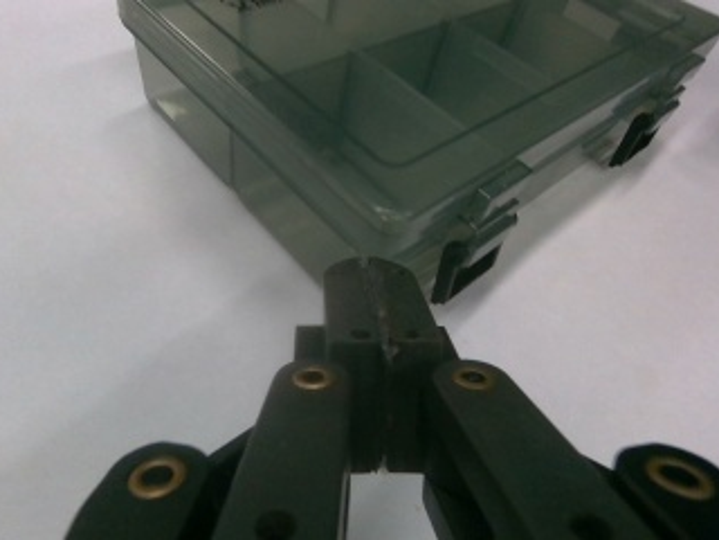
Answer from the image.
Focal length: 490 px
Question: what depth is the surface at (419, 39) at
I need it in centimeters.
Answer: About 18.1 centimeters

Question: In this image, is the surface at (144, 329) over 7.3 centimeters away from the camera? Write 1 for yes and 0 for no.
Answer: 1

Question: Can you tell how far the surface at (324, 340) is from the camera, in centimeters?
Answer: About 7.9 centimeters

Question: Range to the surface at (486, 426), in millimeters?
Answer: About 62 millimeters

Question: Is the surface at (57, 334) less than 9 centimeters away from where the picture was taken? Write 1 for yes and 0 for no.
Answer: 0

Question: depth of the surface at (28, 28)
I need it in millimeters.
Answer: About 202 millimeters

